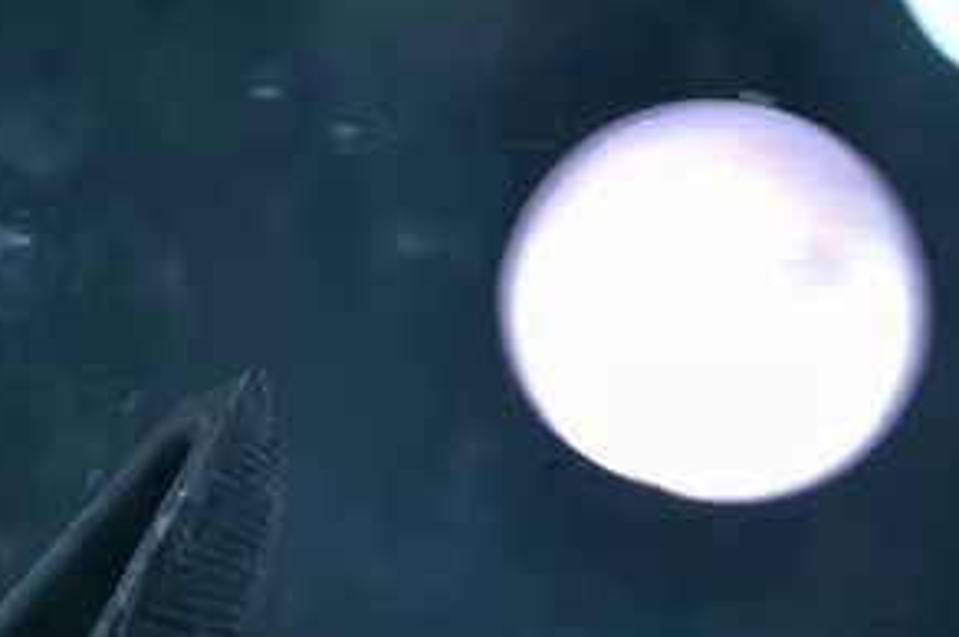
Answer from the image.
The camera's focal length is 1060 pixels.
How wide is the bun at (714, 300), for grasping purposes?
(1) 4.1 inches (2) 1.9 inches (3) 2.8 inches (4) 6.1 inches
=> (3)
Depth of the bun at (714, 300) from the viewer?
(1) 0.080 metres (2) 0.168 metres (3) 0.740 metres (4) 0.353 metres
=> (2)
